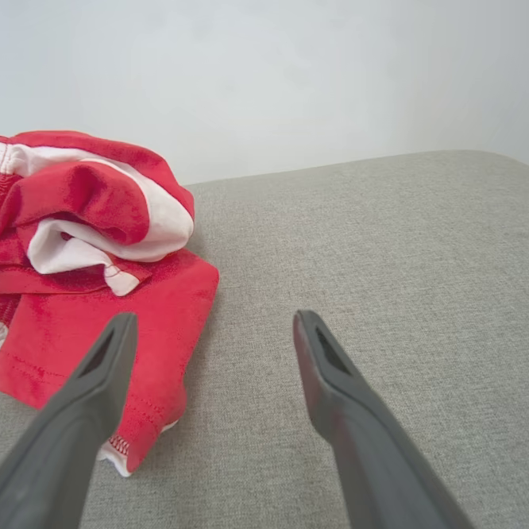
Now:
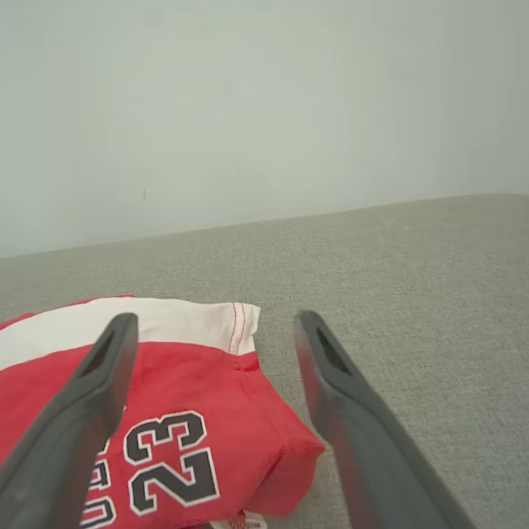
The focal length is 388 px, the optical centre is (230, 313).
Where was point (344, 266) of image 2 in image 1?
[307, 227]
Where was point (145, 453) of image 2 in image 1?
hidden
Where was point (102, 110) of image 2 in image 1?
[78, 88]
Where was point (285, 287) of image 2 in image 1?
[252, 243]
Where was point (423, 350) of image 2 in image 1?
[375, 290]
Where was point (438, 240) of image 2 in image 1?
[395, 206]
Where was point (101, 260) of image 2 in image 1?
hidden
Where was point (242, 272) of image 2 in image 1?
[212, 233]
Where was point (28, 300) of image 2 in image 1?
hidden
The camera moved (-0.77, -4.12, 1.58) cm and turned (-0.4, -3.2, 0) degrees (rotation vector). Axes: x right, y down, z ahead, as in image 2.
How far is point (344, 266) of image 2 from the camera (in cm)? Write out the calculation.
In image 1: (307, 227)
Lens distortion: small
With the camera's turn undone = (307, 227) rotated by (0.4, 3.2, 0) degrees = (330, 223)
Shift in y = 223 - 266 = -43 px
Pixels from centre = 223 - 313 = -90 px
Depth = (focal length * move down - pixels from centre * move ahead) / shift = (388 * (-4.12) - (-90) * 1.58) / (-43) = (-1598.56 - (-142.2)) / (-43) = -1456.36 / (-43) = 33.9 cm
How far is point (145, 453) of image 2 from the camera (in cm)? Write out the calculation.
In image 1: hidden, so can't triangulate
Depth ≈ 15.0 cm
